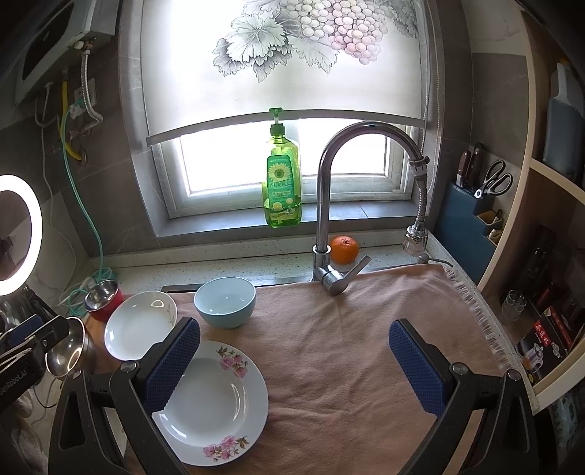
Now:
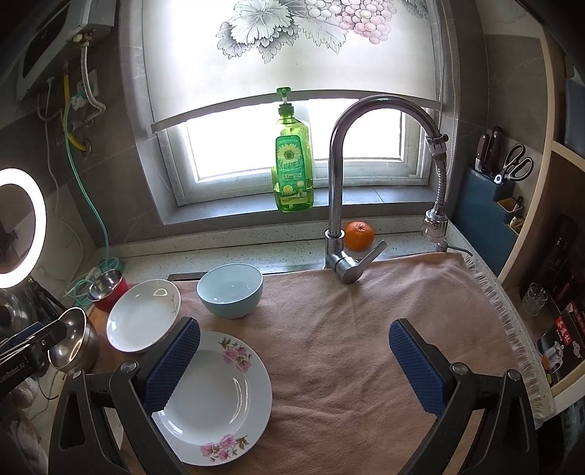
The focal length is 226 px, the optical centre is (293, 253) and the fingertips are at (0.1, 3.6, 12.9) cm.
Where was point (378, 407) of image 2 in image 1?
[366, 407]
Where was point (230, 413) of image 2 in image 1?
[229, 416]
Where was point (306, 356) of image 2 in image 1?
[298, 362]
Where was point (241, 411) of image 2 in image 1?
[240, 414]
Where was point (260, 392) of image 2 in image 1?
[257, 396]
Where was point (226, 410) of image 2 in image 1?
[226, 413]
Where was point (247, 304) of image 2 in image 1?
[242, 315]
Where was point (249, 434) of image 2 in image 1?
[249, 434]
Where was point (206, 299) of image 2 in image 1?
[203, 310]
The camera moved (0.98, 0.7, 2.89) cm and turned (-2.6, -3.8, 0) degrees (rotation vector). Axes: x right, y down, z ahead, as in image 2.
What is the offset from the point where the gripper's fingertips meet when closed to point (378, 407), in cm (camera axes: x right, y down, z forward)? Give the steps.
Match in image 1: (366, 407)
Lens distortion: noticeable, but triangulation still works here
Corrected for the turn = (366, 407) rotated by (2.6, 3.8, 0) degrees = (380, 396)
Shift in y = 396 − 407 = -11 px
Pixels from centre = 396 − 253 = 143 px
Depth = (focal length × move down − pixels from centre × move ahead) / shift = (226 × 0.7 − 143 × 2.89) / (-11) = (158.2 − 413.27) / (-11) = -255.07 / (-11) = 23.2 cm
Right of the camera ≈ 11.2 cm
Down from the camera ≈ 20.3 cm
From the fingertips = (right, down, depth) − fingertips = (11.2, 20.3, 23.2) − (0.1, 3.6, 12.9) = (11.1, 16.7, 10.3) cm
Between the fingers? no
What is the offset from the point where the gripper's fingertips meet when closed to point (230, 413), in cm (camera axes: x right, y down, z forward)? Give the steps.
Match in image 1: (229, 416)
Lens distortion: too large to triangulate
Estimated depth ≈ 22.9 cm
Right of the camera ≈ -8.2 cm
Down from the camera ≈ 20.6 cm
From the fingertips = (right, down, depth) − fingertips = (-8.2, 20.6, 22.9) − (0.1, 3.6, 12.9) = (-8.3, 17.0, 10.0) cm
Between the fingers? no
